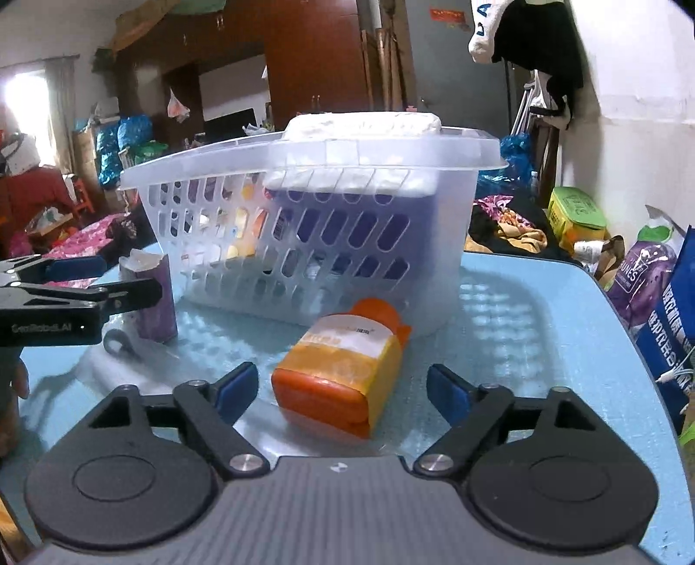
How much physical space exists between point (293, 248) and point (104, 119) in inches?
147.92

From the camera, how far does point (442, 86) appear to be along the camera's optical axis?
2.122 metres

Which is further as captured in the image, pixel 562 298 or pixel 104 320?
pixel 562 298

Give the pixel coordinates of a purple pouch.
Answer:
(647, 274)

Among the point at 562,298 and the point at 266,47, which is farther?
the point at 266,47

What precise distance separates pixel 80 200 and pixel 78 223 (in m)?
0.433

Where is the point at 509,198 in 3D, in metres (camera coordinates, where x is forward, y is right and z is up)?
(1.084, 0.632, 0.344)

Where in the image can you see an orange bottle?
[343,373]

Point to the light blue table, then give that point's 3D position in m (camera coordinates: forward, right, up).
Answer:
(543,347), at (0.188, 0.136, -0.040)

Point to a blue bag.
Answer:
[671, 313]

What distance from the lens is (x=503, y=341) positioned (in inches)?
7.85

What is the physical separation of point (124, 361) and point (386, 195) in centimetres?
20.6

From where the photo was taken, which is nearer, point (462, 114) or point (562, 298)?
point (562, 298)

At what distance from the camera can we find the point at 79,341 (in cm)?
12.4

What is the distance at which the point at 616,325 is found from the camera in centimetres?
19.5

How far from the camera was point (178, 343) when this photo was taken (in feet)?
0.735

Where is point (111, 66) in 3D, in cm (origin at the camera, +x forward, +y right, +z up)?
(226.8, -262.2, 251.8)

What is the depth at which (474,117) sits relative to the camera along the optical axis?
2196mm

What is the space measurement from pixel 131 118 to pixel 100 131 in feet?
1.386

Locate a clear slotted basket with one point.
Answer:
(312, 243)

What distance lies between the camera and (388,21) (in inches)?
81.88

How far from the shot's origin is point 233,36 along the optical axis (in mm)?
1975
